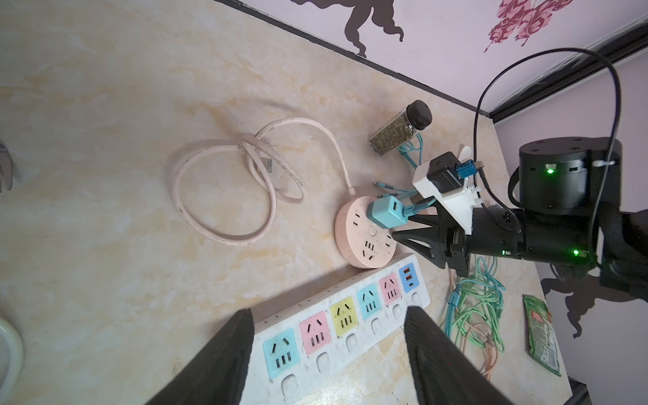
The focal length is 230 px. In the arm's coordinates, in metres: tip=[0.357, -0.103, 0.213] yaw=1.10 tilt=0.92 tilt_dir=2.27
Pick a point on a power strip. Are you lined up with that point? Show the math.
Power strip: pixel (336, 322)
Spot straight below the gripper: (245, 298)
Gap right in the picture ≈ 0.106 m
Gap up in the picture ≈ -0.027 m
Picture right, in the arm's axes = (cos(yaw), sin(yaw)) = (cos(1.10), sin(1.10)) = (0.454, 0.891)
Picture up, in the arm's axes = (-sin(yaw), cos(yaw)) = (-0.891, 0.454)
Move = gap right * picture right + gap up * picture up = 0.106 * (0.454, 0.891) + (-0.027) * (-0.891, 0.454) = (0.072, 0.082) m
Target = tip + move = (0.357, -0.103) + (0.072, 0.082) = (0.429, -0.021) m
Distance to move = sqrt(0.072^2 + 0.082^2) = 0.109 m
Lined up (within 0.02 m)? 0.109 >= 0.02, so no
